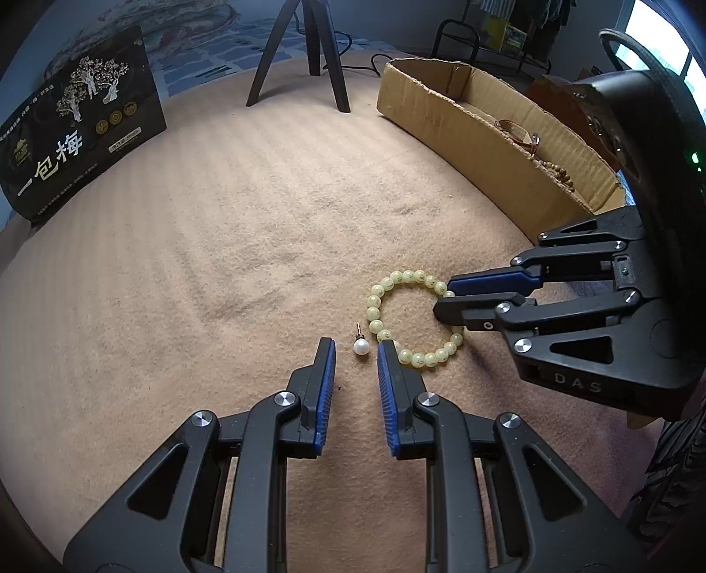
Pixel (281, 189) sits 191 millimetres from the camera.
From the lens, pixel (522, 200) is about 176 millimetres away.
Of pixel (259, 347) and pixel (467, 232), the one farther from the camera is pixel (467, 232).
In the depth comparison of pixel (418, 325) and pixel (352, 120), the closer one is pixel (418, 325).
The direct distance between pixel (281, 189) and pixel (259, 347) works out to 117 millimetres.
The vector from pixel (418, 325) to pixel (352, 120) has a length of 222 millimetres.
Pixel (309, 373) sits 100 millimetres from the camera.
